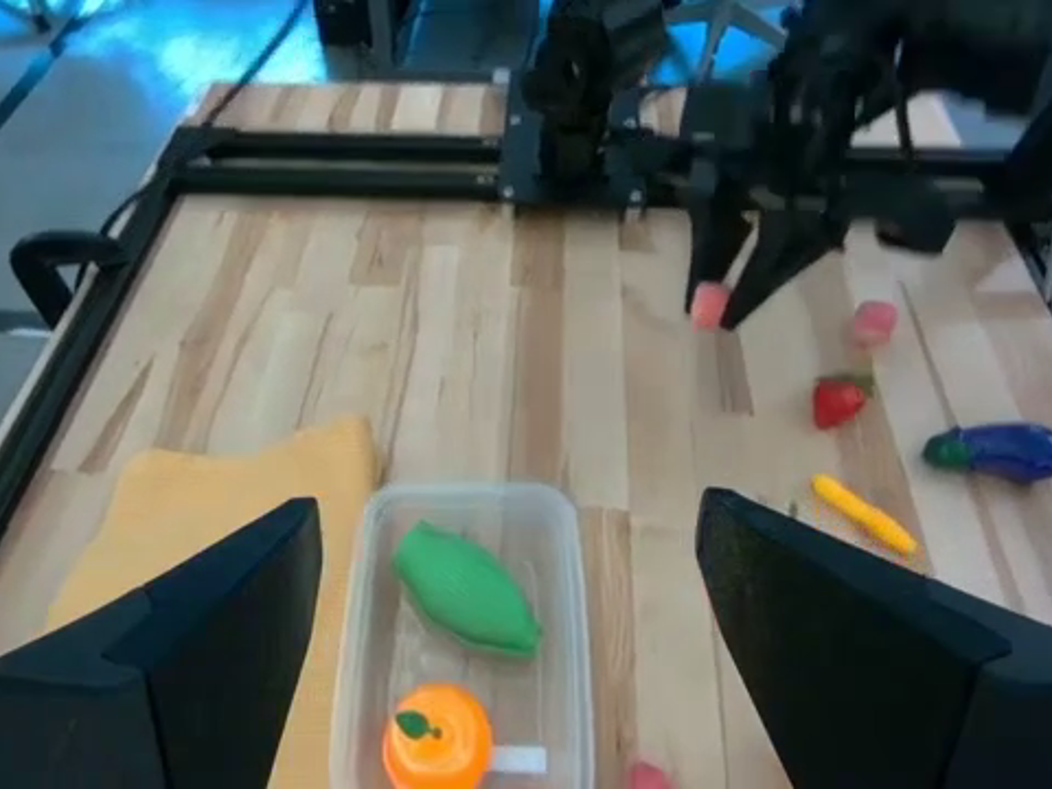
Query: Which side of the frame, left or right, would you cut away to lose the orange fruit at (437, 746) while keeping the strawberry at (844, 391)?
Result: left
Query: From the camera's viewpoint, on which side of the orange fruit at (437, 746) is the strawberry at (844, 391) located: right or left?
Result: right
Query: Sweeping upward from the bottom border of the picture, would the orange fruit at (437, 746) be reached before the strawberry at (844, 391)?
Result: yes
